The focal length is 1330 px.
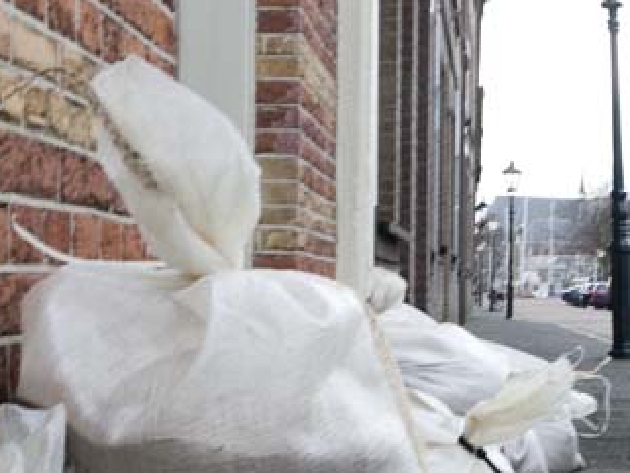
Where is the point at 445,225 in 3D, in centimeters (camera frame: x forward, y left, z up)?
(1385, -136, 12)

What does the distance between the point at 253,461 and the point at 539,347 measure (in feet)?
43.3

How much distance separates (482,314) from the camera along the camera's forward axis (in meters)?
33.4

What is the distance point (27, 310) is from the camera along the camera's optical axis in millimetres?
1552

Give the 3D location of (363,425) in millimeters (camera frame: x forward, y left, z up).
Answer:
(1333, -49, -189)

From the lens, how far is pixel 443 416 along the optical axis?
5.99 feet

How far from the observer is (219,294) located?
1343 mm

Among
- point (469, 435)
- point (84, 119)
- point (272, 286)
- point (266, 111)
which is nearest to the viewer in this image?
point (272, 286)

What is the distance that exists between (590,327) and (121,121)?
75.0ft

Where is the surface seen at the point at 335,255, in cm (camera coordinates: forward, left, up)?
(419, -7, -6)

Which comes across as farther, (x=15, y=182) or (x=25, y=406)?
(x=15, y=182)

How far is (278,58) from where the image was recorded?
351cm

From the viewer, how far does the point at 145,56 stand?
8.11ft

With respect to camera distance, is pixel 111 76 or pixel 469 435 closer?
pixel 111 76

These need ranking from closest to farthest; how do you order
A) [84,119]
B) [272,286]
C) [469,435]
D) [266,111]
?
[272,286], [469,435], [84,119], [266,111]

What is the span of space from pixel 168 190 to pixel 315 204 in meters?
2.43

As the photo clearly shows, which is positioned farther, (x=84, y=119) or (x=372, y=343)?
(x=84, y=119)

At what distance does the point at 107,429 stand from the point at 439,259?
11.0 meters

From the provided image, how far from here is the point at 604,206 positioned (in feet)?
241

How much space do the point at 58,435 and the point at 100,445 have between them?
0.04 meters

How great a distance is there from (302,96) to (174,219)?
216 cm

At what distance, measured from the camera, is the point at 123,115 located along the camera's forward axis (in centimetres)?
141

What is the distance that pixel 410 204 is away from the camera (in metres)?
8.96
